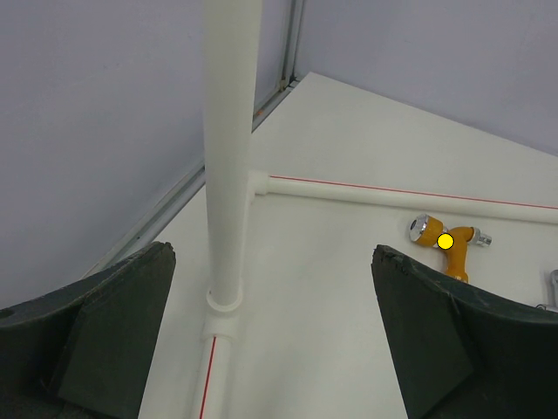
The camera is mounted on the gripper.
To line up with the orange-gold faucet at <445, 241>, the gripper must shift right.
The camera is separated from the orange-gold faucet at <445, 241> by 424 millimetres.
